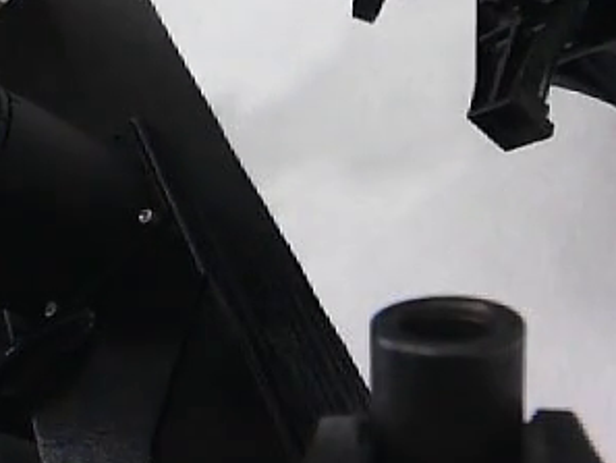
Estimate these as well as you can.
<question>If you measured straight from pixel x=21, y=194 to pixel x=270, y=241 with a ruler, what would you get?</question>
<answer>118 mm.</answer>
<question>Estimate depth: pixel x=270, y=241.</question>
<answer>499 mm.</answer>
<question>Estimate how far from the lens pixel x=102, y=73 is.</question>
<answer>648 mm.</answer>
<question>Which is at less depth: pixel x=193, y=206 or pixel x=588, y=293?</question>
<answer>Pixel x=588, y=293.</answer>
<question>Need depth of pixel x=247, y=192 from the camera.</question>
<answer>524 mm.</answer>
<question>distance camera pixel x=21, y=194</question>
<answer>504 mm.</answer>
<question>What is the distance between the camera and pixel x=208, y=256?</question>
<answer>517 mm.</answer>
<question>Can you estimate how far pixel x=193, y=206 is from pixel x=208, y=256?</question>
<answer>39 mm.</answer>
